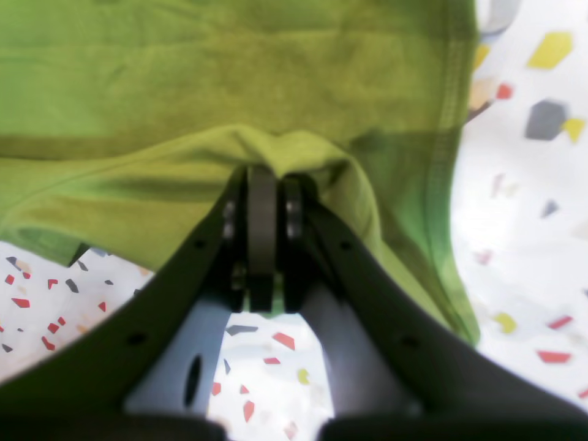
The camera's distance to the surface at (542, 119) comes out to 12.1 cm.
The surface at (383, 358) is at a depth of 5.7 cm.
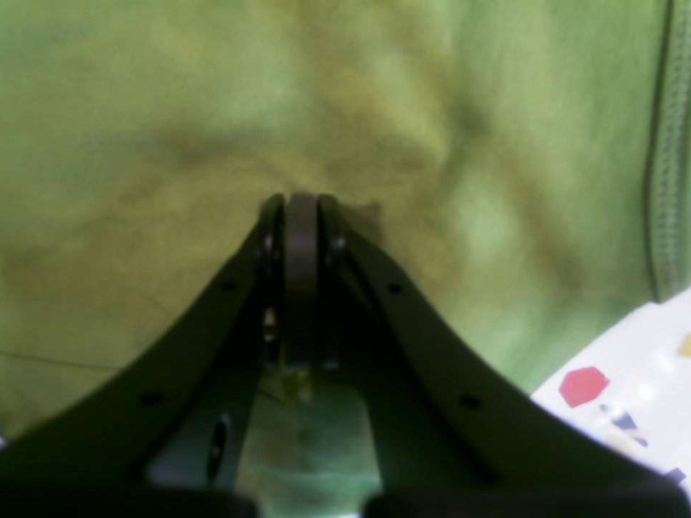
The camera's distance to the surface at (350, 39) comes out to 9.9 cm.
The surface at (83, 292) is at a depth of 11.9 cm.
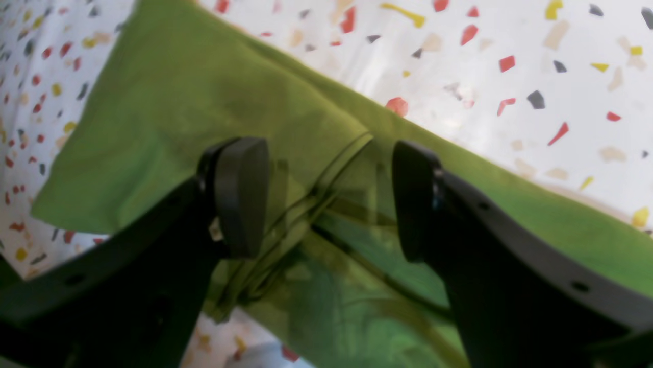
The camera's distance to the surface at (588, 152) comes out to 14.7 cm.
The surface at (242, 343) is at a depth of 20.0 cm.
